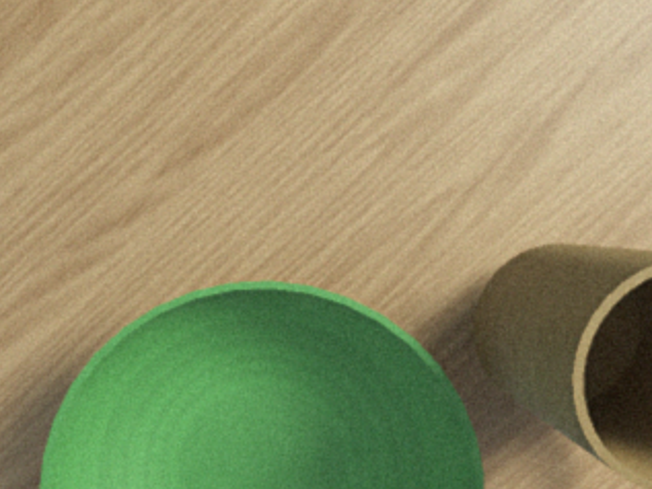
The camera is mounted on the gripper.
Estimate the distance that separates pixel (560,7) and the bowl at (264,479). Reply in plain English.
The 3D distance between pixel (560,7) and the bowl at (264,479) comes to 24.2 centimetres.

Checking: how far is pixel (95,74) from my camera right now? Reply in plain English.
Measured from the camera, pixel (95,74) is 34.2 centimetres away.

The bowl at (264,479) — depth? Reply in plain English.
The distance from the camera to the bowl at (264,479) is 35.0 centimetres.

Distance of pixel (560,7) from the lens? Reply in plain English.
The z-distance from the camera to pixel (560,7) is 35.8 centimetres.

